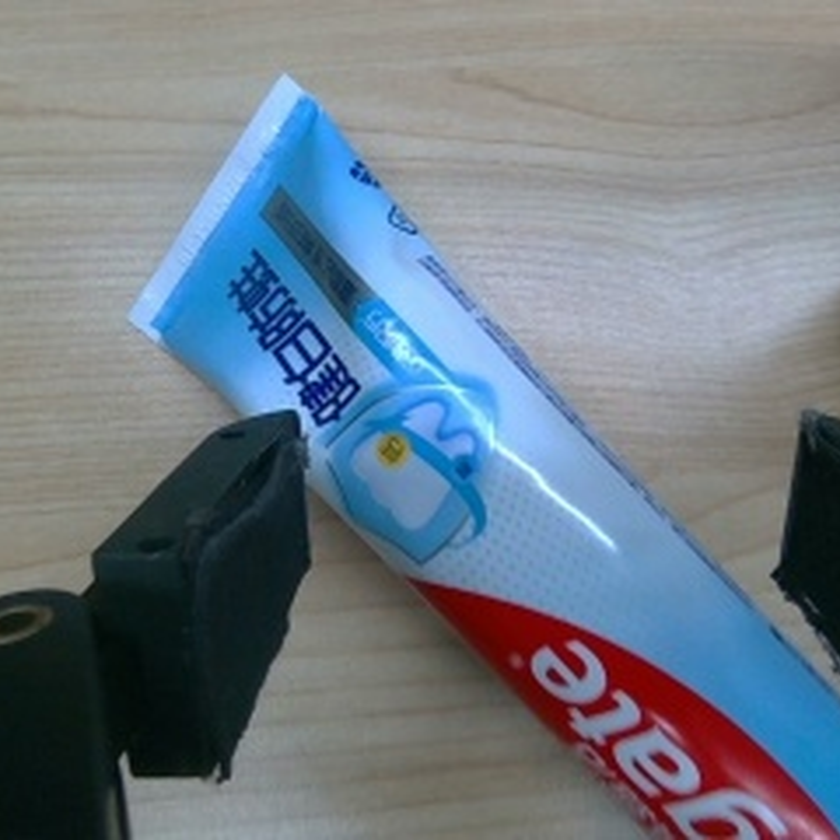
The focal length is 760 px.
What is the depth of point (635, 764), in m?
0.115
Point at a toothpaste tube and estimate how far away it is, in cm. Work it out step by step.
Pixel: (302, 302)
Endpoints: (445, 615), (618, 462)
Size in pixels = √((618 - 445)² + (615 - 462)²) = 231 px
True size ≈ 3.8 cm
Distance from the camera = focal length × true size / size in pixels = 760 × 3.8 / 231 = 12.5 cm
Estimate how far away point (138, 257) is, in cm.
16.0
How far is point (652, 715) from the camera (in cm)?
11.4
